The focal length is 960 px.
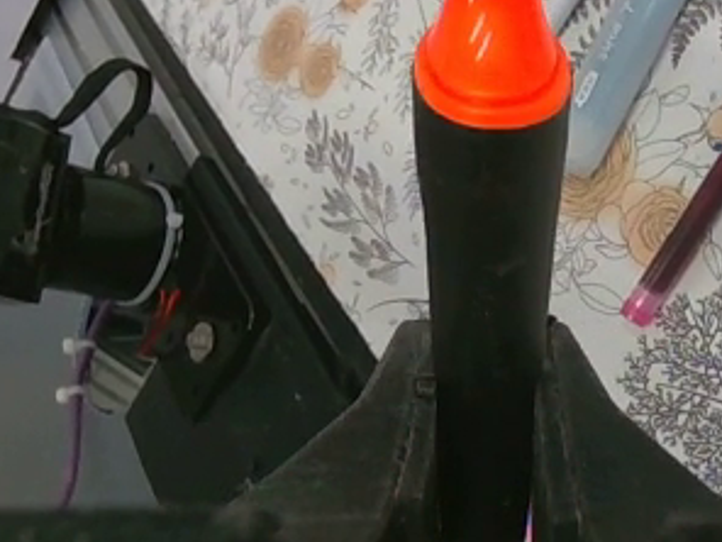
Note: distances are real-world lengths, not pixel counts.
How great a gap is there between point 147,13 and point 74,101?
0.507 ft

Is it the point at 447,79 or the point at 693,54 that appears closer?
the point at 447,79

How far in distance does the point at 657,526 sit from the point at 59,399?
1.746ft

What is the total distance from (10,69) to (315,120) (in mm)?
403

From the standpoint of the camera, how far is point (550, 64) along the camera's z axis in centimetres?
8.7

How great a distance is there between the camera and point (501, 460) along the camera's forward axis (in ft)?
0.401

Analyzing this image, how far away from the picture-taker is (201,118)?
534mm

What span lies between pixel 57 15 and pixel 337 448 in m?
0.703

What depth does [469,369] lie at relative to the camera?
111mm

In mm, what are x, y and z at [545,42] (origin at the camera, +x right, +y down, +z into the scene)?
(17, -21, 87)

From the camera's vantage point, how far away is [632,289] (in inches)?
11.75

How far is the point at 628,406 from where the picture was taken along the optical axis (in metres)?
0.291

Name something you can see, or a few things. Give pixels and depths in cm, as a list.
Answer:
- chunky black orange-tipped highlighter (491, 189): 9.3 cm

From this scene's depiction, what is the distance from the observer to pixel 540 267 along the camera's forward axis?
10.3 centimetres

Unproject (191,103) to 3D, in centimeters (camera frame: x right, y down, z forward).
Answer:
(-9.2, -9.3, 54.5)

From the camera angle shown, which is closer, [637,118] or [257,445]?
[637,118]

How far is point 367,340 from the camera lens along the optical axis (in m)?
0.393

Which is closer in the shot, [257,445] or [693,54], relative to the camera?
[693,54]
